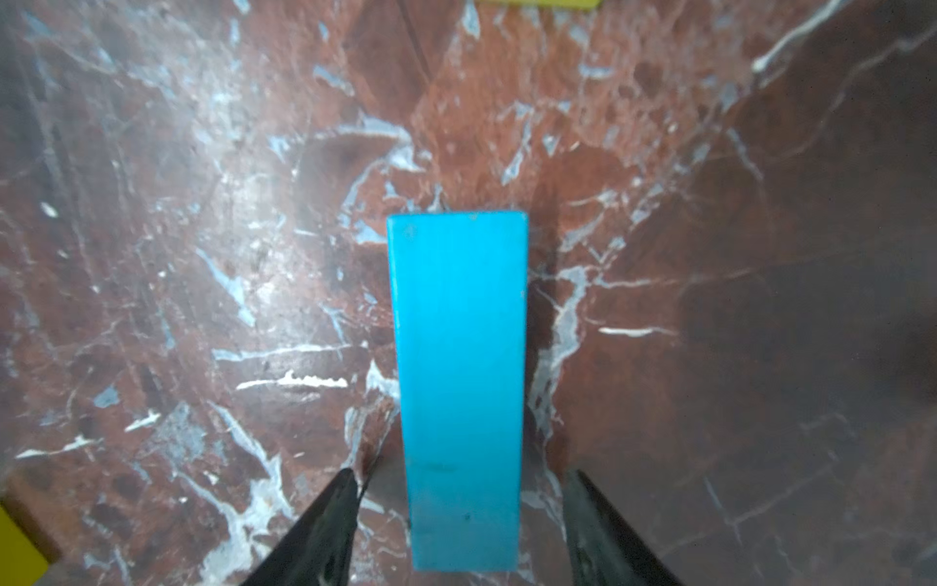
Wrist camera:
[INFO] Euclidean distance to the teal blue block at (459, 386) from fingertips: 37 mm.
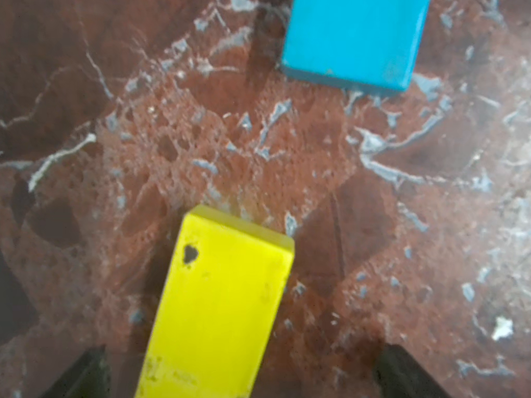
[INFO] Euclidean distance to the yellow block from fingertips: 14 mm.
